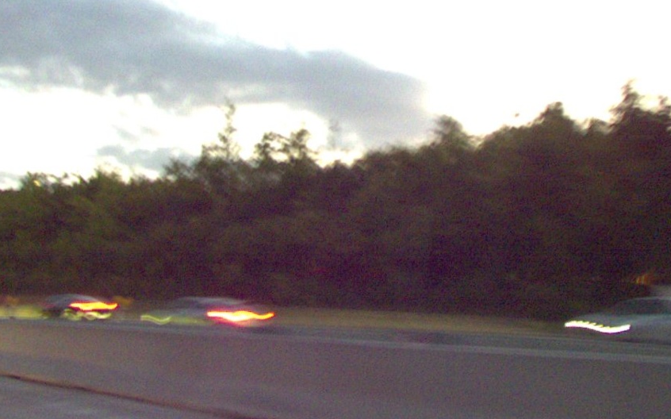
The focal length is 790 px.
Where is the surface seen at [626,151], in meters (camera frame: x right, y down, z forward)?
(12.75, -2.41, 35.99)

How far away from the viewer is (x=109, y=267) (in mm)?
58077

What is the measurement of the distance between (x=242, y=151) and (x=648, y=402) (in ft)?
202

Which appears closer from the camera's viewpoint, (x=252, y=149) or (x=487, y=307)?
(x=487, y=307)

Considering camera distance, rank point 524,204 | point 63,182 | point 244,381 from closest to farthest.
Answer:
point 244,381 < point 524,204 < point 63,182

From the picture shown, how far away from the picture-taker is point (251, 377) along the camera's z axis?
8012mm

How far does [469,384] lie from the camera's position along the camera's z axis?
20.6ft

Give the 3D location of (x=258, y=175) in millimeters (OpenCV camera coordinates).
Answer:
(-5956, -2479, 61197)

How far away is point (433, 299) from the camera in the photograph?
38.7 meters

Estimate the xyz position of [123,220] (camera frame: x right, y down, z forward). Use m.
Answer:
(-18.70, 0.92, 68.60)

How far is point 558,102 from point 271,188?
20.0 m

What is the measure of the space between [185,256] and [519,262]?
81.4ft

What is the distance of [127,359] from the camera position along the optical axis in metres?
9.54

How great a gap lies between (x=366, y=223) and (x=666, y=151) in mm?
17433

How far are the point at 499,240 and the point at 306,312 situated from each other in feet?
34.6

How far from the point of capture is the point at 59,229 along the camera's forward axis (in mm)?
74116

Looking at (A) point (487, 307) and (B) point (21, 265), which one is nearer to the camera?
(A) point (487, 307)

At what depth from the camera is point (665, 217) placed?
33738mm

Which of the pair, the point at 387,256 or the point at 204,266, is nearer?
the point at 387,256

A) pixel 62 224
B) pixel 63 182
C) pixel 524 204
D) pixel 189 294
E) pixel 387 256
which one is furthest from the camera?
pixel 63 182

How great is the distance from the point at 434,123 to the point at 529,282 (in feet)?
61.4

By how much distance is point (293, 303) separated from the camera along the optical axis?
44.0 meters

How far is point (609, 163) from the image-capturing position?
1436 inches
